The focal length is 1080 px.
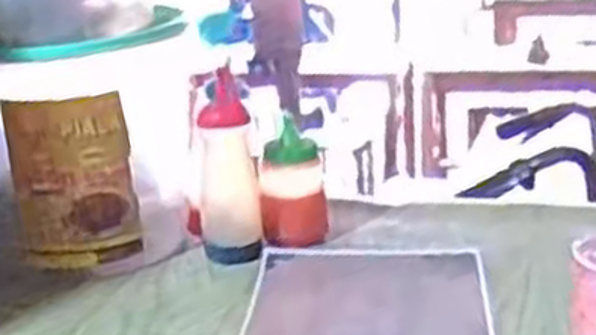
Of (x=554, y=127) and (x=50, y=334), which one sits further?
(x=554, y=127)

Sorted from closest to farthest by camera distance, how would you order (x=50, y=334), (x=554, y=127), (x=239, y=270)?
(x=50, y=334), (x=239, y=270), (x=554, y=127)

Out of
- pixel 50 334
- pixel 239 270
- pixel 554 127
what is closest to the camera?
pixel 50 334

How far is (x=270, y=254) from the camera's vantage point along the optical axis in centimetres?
105.5

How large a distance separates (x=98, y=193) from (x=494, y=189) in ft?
1.539

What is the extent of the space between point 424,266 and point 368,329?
0.126 m

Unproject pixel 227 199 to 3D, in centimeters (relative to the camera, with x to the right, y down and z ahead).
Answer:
(-6.9, 3.2, 105.6)

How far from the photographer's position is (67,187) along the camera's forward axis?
0.991 metres

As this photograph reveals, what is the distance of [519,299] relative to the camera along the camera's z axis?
3.048 ft

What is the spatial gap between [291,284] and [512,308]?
0.206 metres

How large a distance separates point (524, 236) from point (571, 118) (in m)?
0.608

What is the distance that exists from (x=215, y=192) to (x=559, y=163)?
0.423 m

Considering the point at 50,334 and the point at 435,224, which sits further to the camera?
the point at 435,224

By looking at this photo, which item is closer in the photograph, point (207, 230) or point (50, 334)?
point (50, 334)

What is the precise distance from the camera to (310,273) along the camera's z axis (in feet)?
3.364

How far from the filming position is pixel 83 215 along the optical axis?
100.4 cm

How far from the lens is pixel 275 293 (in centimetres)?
98.5

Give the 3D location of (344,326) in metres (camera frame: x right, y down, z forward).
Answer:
(0.040, 0.136, 0.928)

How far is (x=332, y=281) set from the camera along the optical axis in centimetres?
101.2

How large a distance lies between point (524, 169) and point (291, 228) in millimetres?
297

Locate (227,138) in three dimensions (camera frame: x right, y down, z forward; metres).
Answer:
(-0.069, -0.029, 1.047)

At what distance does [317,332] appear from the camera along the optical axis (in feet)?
3.009

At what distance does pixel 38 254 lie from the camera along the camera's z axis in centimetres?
100.9
